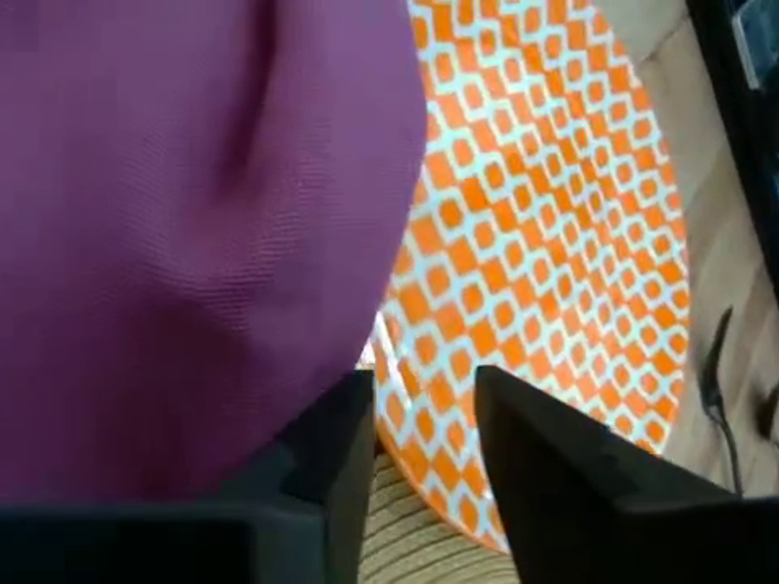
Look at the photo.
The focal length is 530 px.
Q: What's the camera's distance to the magenta cloth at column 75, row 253? Use centimetres.
A: It's 9.3 centimetres away.
Q: In image terms, is the magenta cloth left of the end effector? (Y/N)
A: Y
